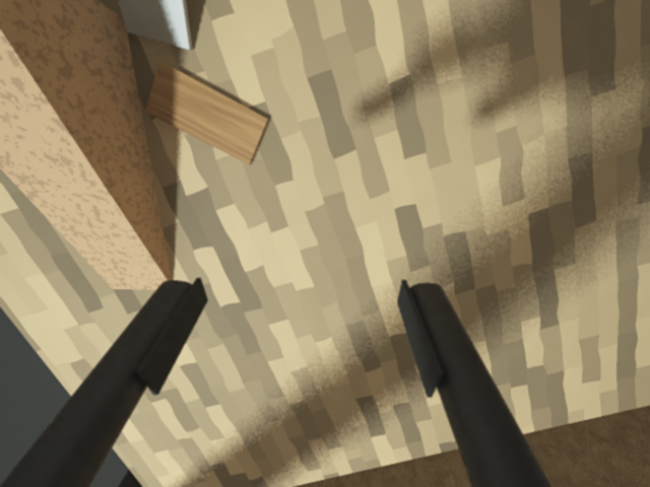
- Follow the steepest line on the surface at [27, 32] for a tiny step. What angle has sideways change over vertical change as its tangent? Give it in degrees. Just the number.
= 0
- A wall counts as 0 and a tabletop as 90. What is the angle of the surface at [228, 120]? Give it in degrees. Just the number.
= 90
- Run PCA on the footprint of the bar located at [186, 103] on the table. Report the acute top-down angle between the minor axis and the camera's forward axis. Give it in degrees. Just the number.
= 27
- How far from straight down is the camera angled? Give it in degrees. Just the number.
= 17
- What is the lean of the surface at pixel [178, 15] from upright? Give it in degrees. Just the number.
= 60
